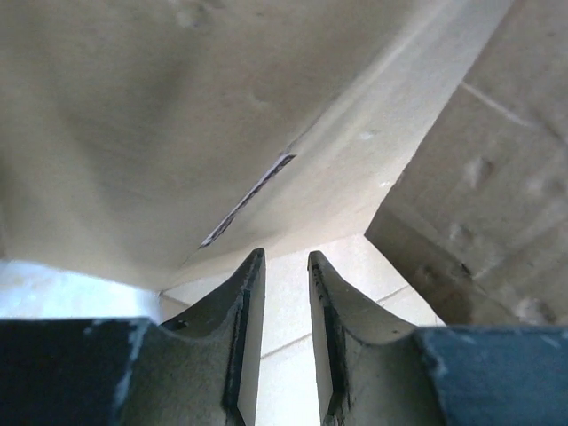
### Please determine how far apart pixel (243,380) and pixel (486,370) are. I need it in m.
0.061 metres.

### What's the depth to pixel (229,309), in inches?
3.3 inches.

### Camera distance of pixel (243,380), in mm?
79 millimetres.

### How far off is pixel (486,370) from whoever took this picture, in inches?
1.2 inches.

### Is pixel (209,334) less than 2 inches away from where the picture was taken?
No.

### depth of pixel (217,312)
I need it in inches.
3.2 inches.

